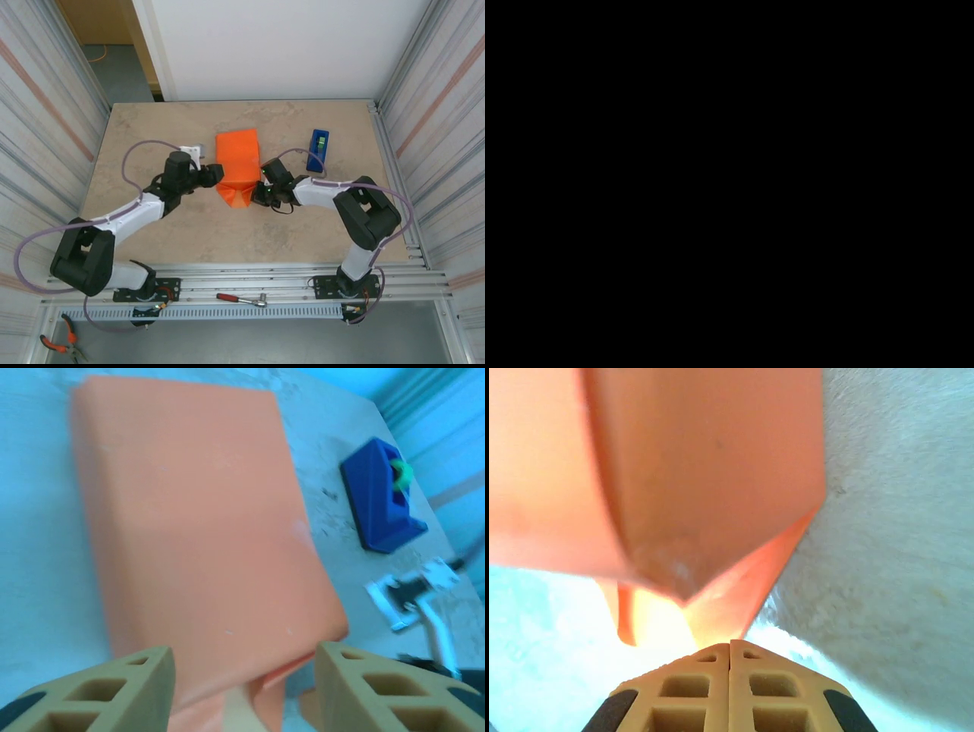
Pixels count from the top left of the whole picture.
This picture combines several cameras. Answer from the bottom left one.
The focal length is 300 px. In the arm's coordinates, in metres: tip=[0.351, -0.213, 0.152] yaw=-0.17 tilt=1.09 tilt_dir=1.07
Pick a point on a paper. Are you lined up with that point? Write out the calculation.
Paper: pixel (197, 542)
Going straight down, the gripper lands at: (133, 689)
Error right in the picture: about 0.004 m
Error up in the picture: about 0.076 m
Picture right, in the arm's axes = (cos(yaw), sin(yaw)) = (cos(-0.17), sin(-0.17)) = (0.986, -0.169)
Picture up, in the arm's axes = (-sin(yaw), cos(yaw)) = (0.169, 0.986)
Move = error right * picture right + error up * picture up = 0.004 * (0.986, -0.169) + 0.076 * (0.169, 0.986) = (0.017, 0.074) m
Goal = tip + move = (0.351, -0.213) + (0.017, 0.074) = (0.368, -0.139) m
Length of the move = sqrt(0.017^2 + 0.074^2) = 0.076 m
Lined up (within 0.02 m)? 0.076 >= 0.02, so no
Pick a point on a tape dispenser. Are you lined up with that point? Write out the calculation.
Tape dispenser: pixel (380, 496)
Going straight down, the gripper lands at: (133, 689)
Error right in the picture: about 0.265 m
Error up in the picture: about 0.245 m
Picture right, in the arm's axes = (cos(yaw), sin(yaw)) = (cos(-0.17), sin(-0.17)) = (0.986, -0.169)
Picture up, in the arm's axes = (-sin(yaw), cos(yaw)) = (0.169, 0.986)
Move = error right * picture right + error up * picture up = 0.265 * (0.986, -0.169) + 0.245 * (0.169, 0.986) = (0.303, 0.197) m
Goal = tip + move = (0.351, -0.213) + (0.303, 0.197) = (0.654, -0.016) m
Length of the move = sqrt(0.303^2 + 0.197^2) = 0.361 m
Lined up (within 0.02 m)? 0.361 >= 0.02, so no
